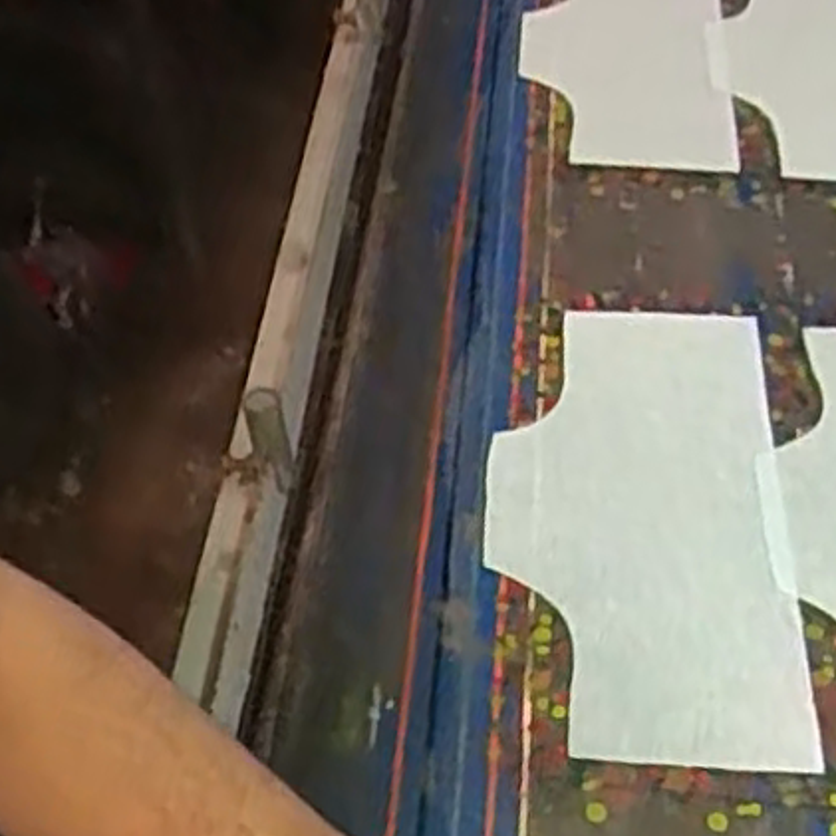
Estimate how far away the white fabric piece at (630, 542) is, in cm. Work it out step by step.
Opposite edges: (607, 312), (677, 769)
True size ≈ 26.2 cm
Size in pixels = √((677 - 607)² + (769 - 312)²) = 462 px
Focal length ≈ 1180 px
Distance from the camera = focal length · true size / size in pixels = 1180 · 26.2 / 462 = 66.9 cm
